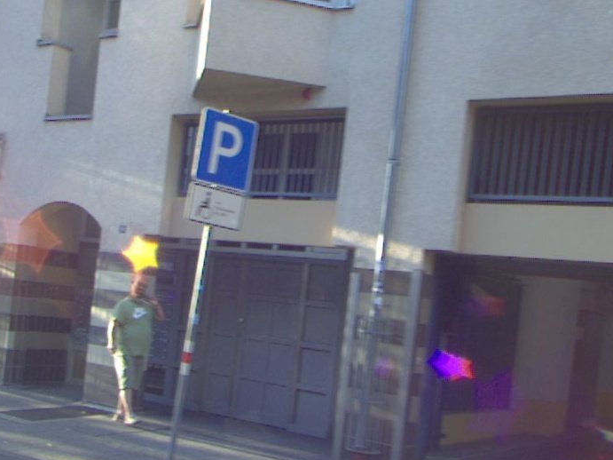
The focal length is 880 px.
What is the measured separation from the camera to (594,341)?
594 inches

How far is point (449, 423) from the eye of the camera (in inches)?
422

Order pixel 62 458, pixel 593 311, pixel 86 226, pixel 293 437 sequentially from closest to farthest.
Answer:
1. pixel 62 458
2. pixel 293 437
3. pixel 86 226
4. pixel 593 311

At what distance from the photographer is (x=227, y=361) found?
40.1 feet

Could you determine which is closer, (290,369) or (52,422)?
(52,422)

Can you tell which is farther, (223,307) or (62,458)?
(223,307)

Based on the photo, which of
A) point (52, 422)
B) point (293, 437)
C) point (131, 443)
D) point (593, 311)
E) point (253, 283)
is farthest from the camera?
point (593, 311)

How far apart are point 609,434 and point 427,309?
7.50 meters

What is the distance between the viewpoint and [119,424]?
10.3 meters

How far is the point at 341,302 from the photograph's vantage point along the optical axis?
11282mm

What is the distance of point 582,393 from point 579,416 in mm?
385

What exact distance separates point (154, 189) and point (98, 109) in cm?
158

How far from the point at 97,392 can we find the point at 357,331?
13.4 ft

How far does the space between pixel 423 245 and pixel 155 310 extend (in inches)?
140

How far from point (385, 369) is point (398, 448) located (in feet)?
2.66

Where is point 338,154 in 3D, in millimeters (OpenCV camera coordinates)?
(401, -910, 11577)

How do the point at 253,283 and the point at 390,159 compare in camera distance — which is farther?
the point at 253,283

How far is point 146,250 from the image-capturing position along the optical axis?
11.5m

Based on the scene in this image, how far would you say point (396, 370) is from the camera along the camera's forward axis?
9.18 metres

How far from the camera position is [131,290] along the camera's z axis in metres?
11.1

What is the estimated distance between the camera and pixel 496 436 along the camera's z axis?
12075mm

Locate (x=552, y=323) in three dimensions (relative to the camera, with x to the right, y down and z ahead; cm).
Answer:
(365, 137, 1321)

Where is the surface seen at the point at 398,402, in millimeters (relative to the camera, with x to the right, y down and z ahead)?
(962, 1748, 9117)
